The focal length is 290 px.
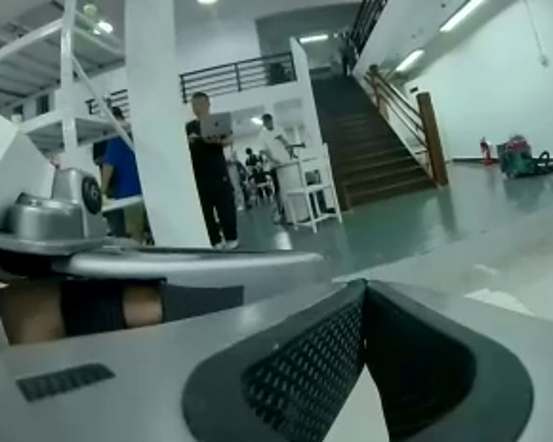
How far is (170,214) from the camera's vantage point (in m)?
1.57

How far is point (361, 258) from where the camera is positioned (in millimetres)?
1862

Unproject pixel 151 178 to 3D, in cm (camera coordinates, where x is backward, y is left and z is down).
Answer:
(-152.4, 64.9, -19.8)

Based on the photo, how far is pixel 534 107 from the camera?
2.27m

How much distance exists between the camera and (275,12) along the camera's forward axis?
5.67m

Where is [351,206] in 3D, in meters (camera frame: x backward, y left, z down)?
(-3.353, -0.872, -0.151)

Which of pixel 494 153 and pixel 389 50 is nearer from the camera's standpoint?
pixel 494 153

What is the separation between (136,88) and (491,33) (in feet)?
13.37

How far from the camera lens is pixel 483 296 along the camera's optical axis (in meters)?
0.85

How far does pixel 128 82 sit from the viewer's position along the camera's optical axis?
1.42 meters

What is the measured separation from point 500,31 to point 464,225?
112.60 inches

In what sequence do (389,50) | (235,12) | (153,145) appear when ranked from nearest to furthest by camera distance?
(153,145), (389,50), (235,12)

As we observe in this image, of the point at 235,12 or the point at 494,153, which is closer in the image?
the point at 494,153

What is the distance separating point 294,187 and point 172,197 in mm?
1747

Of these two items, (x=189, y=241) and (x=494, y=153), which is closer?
(x=189, y=241)

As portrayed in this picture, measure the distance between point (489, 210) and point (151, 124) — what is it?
2.35 meters

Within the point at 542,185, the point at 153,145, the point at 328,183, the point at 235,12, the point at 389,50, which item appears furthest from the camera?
the point at 235,12

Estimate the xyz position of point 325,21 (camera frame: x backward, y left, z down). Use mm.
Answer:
(-5826, -917, -4738)

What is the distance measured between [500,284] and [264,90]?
6290mm

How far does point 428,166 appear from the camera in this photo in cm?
346.4

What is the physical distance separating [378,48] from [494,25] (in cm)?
201.7

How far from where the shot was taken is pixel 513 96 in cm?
255.0

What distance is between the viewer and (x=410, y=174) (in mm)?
3433
